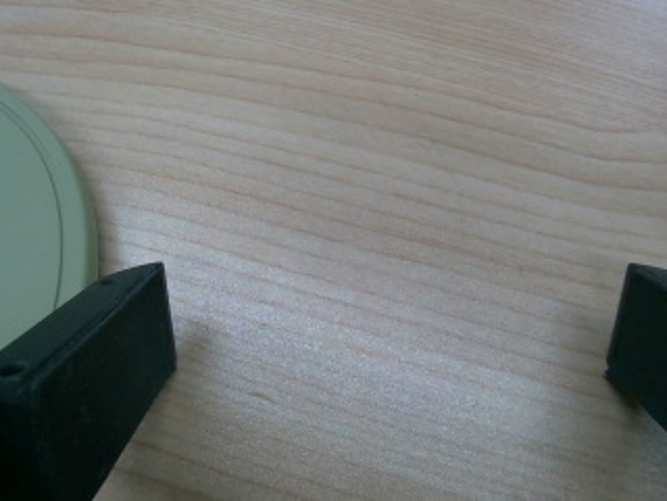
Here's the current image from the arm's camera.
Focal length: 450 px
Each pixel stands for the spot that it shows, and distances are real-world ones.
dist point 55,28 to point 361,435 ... 15.2 centimeters.
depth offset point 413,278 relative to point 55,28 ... -4.3 centimeters.
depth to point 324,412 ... 9.1 centimeters.
